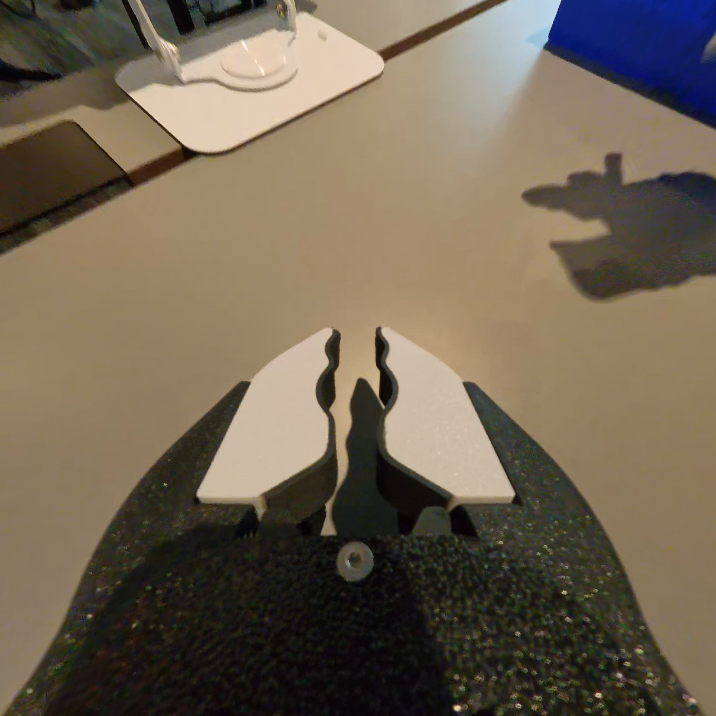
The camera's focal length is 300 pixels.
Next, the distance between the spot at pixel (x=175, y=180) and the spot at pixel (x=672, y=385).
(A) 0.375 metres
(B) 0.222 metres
A

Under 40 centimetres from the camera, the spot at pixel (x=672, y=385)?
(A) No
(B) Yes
B

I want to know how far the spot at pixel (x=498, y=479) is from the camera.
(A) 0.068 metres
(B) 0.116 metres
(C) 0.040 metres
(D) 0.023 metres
A

